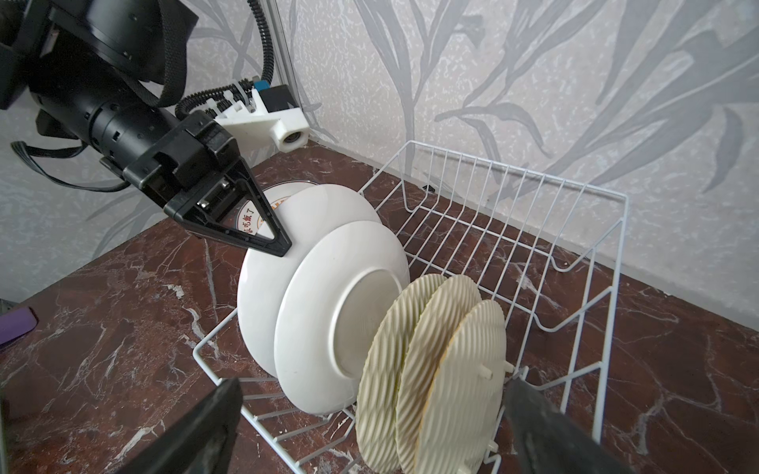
To come in line with the gripper, should the plain white ceramic dish at pixel (x=349, y=282) be moved right or left in this photo?
Options: left | right
=> right
State which side of the image the plate at pixel (x=457, y=295) should be moved toward to align with the gripper.
Options: right | left
=> left
Would advancing the gripper 0.06 m along its pointing direction leave the fingertips short of the point level with the plate at pixel (x=457, y=295)?
Options: Yes | No
=> Yes
